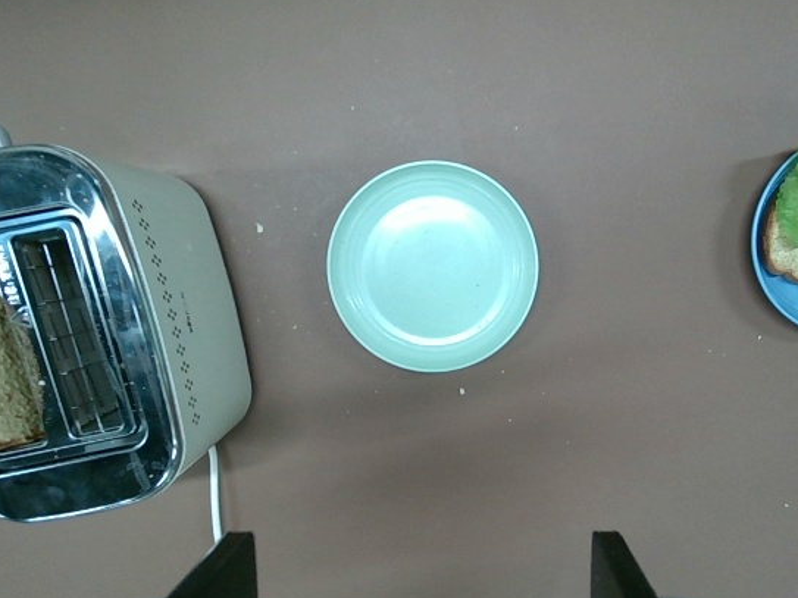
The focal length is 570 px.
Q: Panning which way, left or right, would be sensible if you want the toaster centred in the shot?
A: left
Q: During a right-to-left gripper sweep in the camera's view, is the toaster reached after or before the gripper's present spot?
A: after
